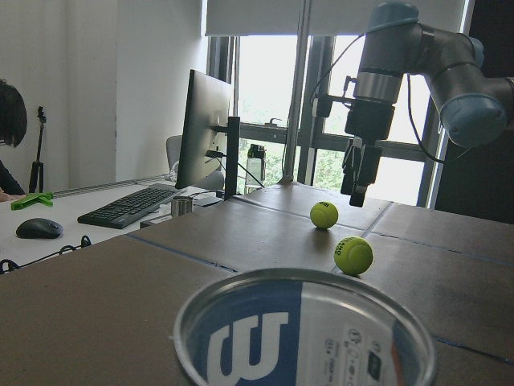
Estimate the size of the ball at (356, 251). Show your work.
Real size ≈ 6.5 cm
Edge pixels: (340, 268), (366, 242)
Size in pixels = √((366 - 340)² + (268 - 242)²) = 37 px
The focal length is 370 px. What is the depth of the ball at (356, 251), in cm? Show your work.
Depth = focal length × real size / size in pixels = 370 × 6.5 / 37 = 65.0 cm
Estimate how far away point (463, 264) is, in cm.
76.5
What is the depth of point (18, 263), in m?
0.802
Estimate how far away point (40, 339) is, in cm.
41.4
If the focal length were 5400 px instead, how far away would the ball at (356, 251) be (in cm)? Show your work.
Depth = focal length × real size / size in pixels = 5400 × 6.5 / 37 = 948.6 cm
